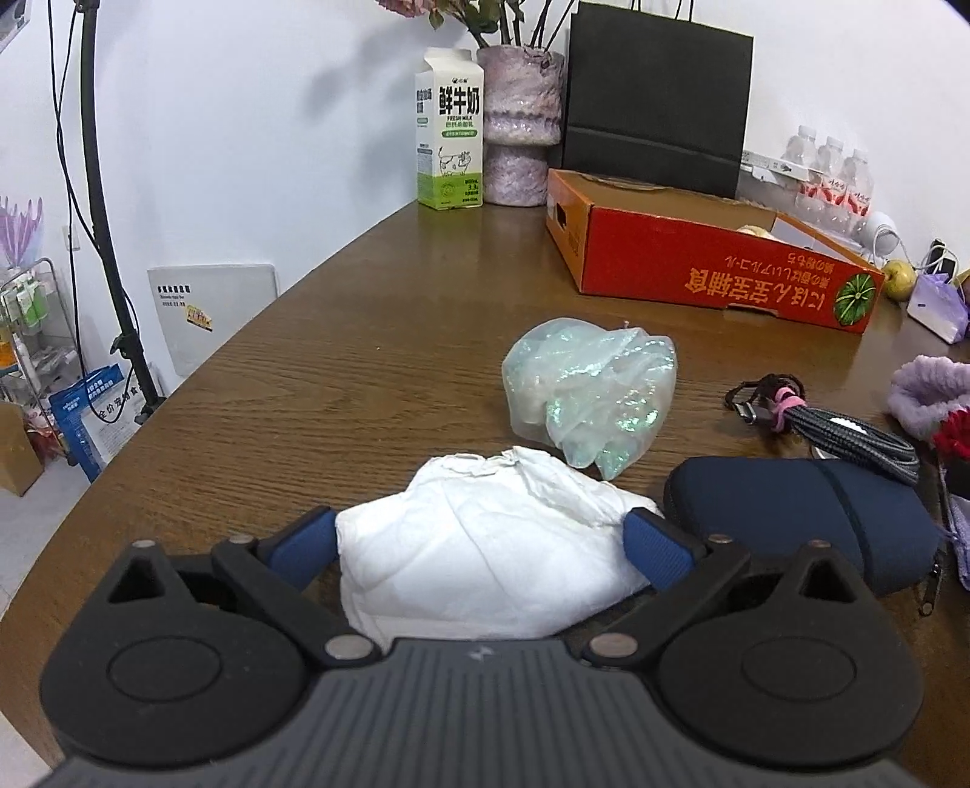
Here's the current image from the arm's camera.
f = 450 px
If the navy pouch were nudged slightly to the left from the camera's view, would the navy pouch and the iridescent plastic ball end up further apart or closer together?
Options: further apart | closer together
closer together
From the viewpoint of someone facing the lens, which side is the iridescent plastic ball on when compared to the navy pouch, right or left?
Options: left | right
right
